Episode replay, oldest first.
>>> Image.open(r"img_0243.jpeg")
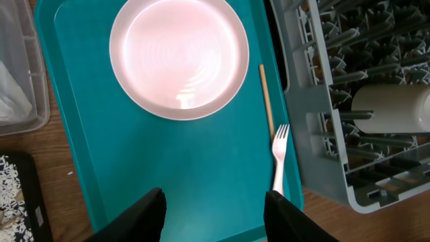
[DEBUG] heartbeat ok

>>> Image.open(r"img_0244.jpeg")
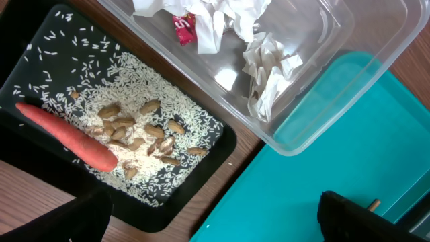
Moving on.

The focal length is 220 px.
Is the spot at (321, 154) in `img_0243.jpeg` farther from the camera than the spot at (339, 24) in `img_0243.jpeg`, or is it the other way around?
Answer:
The spot at (339, 24) in `img_0243.jpeg`.
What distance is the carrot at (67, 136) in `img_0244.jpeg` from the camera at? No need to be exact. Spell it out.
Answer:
Twenty-six centimetres.
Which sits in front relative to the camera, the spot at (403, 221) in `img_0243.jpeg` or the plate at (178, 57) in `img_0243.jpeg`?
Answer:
The plate at (178, 57) in `img_0243.jpeg`.
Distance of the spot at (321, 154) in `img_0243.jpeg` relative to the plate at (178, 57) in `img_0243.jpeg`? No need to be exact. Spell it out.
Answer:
Twenty-four centimetres.
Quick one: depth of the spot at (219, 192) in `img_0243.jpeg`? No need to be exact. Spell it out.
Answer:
Thirty-three centimetres.
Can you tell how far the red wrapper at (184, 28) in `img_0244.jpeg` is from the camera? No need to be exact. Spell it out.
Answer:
Twenty-three centimetres.
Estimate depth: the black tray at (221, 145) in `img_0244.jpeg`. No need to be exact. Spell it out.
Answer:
Thirty centimetres.
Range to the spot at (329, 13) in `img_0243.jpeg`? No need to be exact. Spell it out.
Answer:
Thirty-four centimetres.
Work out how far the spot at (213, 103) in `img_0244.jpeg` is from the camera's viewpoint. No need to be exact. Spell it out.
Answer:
Thirty centimetres.
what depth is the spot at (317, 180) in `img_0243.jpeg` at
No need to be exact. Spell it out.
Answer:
Thirty-one centimetres.
